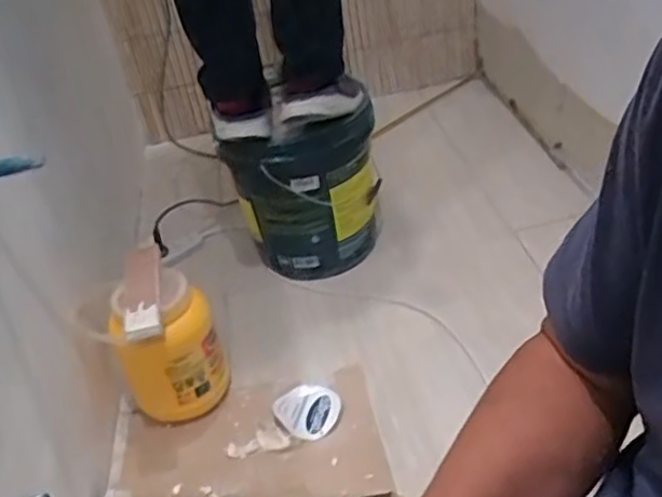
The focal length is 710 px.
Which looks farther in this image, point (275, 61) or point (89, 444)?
point (275, 61)

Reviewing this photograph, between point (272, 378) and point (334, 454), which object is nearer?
point (334, 454)

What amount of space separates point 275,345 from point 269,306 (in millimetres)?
121

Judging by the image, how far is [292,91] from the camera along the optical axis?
3.774 feet

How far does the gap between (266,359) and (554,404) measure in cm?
85.0

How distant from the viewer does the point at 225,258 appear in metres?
1.576

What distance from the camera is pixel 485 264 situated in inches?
56.49

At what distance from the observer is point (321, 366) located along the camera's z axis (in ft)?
4.017

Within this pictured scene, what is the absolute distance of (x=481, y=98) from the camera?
6.242 feet

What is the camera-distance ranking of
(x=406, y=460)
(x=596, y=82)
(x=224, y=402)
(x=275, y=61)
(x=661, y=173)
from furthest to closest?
(x=275, y=61), (x=596, y=82), (x=224, y=402), (x=406, y=460), (x=661, y=173)

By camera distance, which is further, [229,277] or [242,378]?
[229,277]

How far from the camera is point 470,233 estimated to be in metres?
1.507

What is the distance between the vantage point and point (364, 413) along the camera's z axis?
1.138 meters

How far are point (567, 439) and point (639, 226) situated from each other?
5.60 inches

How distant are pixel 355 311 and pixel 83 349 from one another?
0.496 metres

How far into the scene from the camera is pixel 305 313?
1.327 m

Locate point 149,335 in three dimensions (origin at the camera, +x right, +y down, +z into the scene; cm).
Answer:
(-26.3, 12.6, 102.9)

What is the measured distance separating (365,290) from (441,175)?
40.1 cm

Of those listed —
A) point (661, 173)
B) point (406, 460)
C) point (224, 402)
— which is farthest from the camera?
point (224, 402)

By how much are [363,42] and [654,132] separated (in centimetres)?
166.8

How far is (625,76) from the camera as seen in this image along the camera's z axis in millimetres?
1461

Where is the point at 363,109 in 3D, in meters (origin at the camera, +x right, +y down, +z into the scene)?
(0.058, -0.250, 1.275)

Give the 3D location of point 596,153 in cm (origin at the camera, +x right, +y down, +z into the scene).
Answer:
(56.5, -20.1, 150.7)
